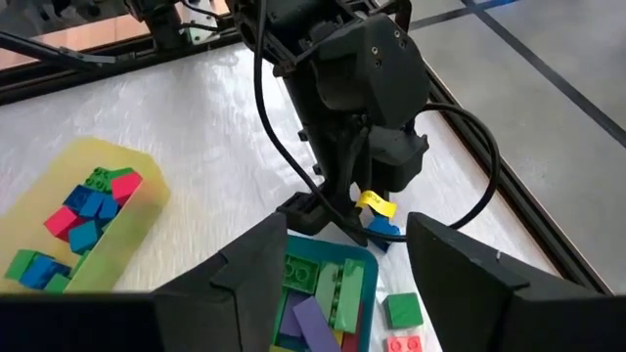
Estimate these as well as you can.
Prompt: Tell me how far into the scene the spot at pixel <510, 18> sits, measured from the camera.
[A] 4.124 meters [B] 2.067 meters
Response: [B] 2.067 meters

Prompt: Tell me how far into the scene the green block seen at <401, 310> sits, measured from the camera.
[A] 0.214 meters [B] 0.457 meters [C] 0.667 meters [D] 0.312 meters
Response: [D] 0.312 meters

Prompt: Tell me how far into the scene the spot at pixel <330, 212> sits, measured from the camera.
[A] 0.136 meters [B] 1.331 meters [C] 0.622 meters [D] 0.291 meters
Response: [D] 0.291 meters

